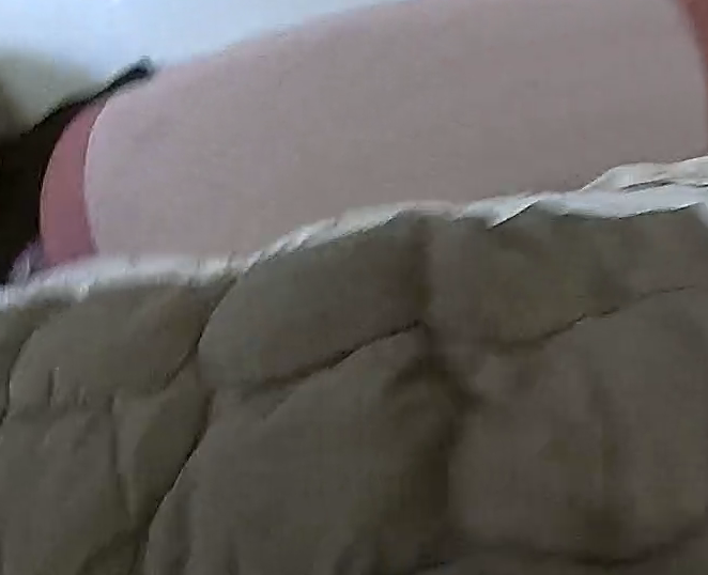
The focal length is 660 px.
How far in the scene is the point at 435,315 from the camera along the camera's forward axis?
0.225m

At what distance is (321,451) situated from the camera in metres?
0.186

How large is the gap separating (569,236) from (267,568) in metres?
0.175

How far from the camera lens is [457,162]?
1.941 ft

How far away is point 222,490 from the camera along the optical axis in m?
0.185

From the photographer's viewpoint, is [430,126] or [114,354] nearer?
[114,354]

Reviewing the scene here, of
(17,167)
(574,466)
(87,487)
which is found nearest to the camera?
(574,466)

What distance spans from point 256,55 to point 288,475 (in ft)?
1.851

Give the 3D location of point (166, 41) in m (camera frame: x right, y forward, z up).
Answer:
(-0.277, 0.865, 0.354)

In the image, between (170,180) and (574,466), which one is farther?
(170,180)

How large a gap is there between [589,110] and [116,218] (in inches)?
18.51

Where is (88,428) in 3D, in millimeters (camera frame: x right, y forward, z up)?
(-98, 221, -45)

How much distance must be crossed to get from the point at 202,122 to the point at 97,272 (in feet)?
0.584

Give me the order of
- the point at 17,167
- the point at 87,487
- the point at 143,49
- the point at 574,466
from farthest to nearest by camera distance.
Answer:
1. the point at 143,49
2. the point at 17,167
3. the point at 87,487
4. the point at 574,466

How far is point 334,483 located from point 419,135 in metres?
0.464

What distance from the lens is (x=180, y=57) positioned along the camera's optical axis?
87.5 centimetres

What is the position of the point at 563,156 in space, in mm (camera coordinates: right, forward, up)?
(187, 581, 126)

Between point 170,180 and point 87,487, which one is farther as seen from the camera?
point 170,180

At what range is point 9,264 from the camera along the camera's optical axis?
2.458ft

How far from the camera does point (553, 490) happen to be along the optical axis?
161 mm

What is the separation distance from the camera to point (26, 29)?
0.853 m

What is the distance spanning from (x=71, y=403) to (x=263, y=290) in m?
0.089

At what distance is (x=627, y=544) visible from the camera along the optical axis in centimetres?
14.4
